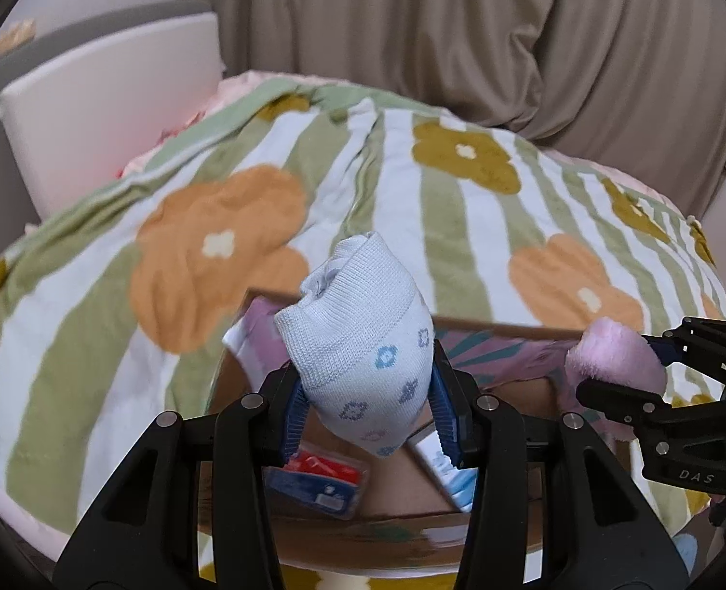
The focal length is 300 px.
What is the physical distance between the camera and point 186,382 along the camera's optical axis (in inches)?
9.69

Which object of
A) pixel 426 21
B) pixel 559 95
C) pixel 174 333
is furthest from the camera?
pixel 559 95

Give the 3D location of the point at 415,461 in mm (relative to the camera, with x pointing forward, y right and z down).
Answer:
(232, 45, 150)

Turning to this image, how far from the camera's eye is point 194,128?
14.55 inches

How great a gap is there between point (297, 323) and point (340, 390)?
0.023 meters

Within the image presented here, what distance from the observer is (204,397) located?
0.796 feet

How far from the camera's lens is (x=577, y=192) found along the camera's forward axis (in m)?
0.578

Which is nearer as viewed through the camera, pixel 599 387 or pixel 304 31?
pixel 599 387

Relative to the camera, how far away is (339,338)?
0.086 meters

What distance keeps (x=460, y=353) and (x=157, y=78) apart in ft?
2.556

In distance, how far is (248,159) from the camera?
37.9cm

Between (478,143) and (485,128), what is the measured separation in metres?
0.107

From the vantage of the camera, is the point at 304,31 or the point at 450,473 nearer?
the point at 450,473

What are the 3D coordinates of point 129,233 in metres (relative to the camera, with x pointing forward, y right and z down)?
(0.280, -0.294, -0.069)

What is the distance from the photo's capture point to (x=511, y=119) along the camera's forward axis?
2.197 feet

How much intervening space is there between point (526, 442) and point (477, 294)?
30.6cm

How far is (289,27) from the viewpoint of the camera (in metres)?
0.611

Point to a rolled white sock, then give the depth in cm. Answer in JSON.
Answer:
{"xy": [361, 348], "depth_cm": 8.6}
